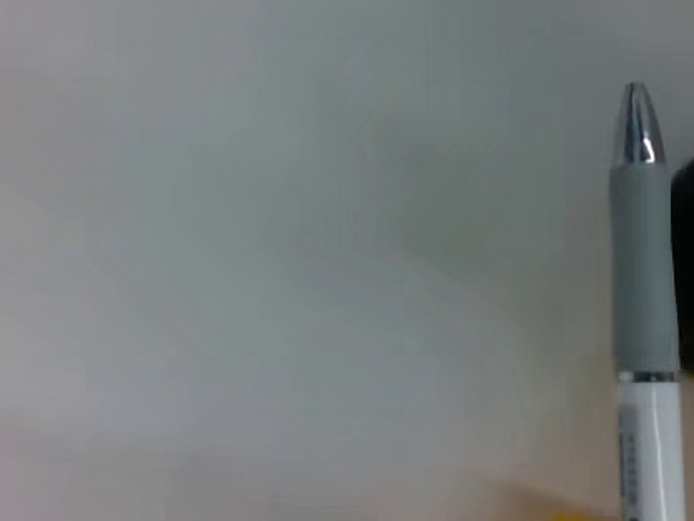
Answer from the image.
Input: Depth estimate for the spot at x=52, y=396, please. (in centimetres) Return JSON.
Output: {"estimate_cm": 24.4}
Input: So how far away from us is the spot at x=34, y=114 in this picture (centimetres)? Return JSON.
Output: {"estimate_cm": 23.4}
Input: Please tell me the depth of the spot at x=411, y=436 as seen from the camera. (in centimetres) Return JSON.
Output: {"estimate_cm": 28.9}
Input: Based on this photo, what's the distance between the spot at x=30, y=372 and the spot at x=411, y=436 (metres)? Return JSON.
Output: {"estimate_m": 0.106}
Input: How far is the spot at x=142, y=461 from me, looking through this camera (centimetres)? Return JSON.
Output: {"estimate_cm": 25.5}
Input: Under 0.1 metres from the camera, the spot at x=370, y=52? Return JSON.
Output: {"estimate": false}
